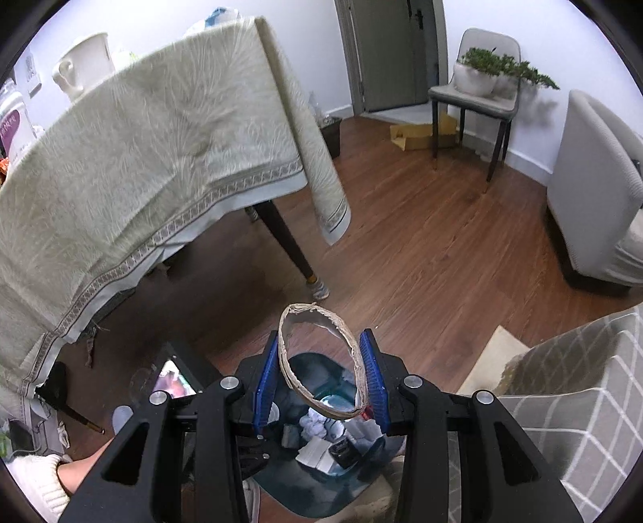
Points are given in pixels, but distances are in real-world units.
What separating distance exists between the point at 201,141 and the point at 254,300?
1.969 feet

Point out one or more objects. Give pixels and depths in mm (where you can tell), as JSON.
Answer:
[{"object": "flattened brown cardboard ring", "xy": [290, 365]}, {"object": "chair", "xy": [473, 101], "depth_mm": 705}, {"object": "armchair", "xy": [594, 193]}, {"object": "cream cloth", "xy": [152, 161], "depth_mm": 237}]

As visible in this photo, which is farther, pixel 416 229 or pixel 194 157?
pixel 416 229

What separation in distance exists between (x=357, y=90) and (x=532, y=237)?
5.841 feet

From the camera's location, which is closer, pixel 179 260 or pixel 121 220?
pixel 121 220

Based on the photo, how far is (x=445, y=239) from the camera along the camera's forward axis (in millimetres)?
822

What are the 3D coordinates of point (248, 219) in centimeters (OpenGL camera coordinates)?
(-34.1, 24.1, -109.1)

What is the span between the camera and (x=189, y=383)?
14.5cm

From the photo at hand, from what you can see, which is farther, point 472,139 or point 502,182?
point 472,139

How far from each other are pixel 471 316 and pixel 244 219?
3.292 ft

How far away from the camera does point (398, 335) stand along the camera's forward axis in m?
0.644

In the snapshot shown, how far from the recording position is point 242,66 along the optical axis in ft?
0.731

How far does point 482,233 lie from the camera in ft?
2.651

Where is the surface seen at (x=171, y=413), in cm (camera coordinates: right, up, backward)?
(-5.0, -4.7, -6.1)

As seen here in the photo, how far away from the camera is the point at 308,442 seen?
45.8 cm

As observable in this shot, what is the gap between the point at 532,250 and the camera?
28.01 inches

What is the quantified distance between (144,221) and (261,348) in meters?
0.516

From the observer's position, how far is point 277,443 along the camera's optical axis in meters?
0.452
